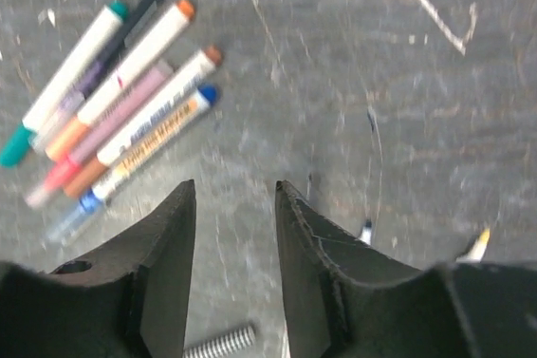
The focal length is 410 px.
To bring the tool in line with the small coiled spring seen at column 219, row 348, nudge it left.
The estimated depth of the small coiled spring seen at column 219, row 348 from the camera is 23.9 cm.
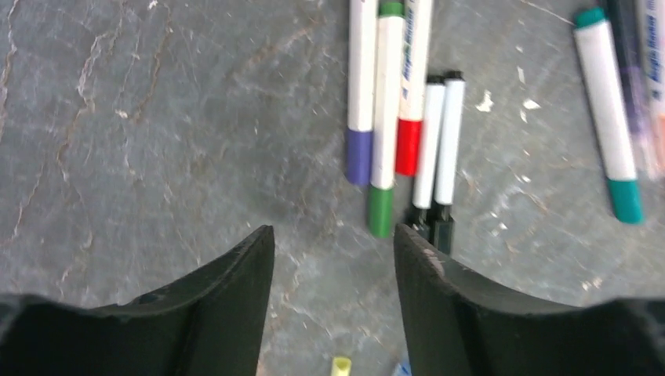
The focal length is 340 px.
To bring the tool in line with the green cap seen at column 380, row 211, nudge it right.
The estimated depth of the green cap seen at column 380, row 211 from the camera is 19.2 cm.
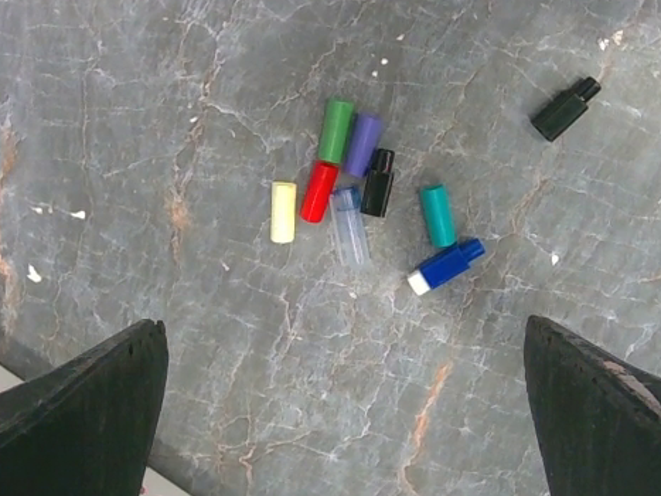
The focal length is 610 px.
To bring the tool in line with the clustered caps seen at column 319, row 193, nudge it left.
The estimated depth of the clustered caps seen at column 319, row 193 from the camera is 31.2 cm.
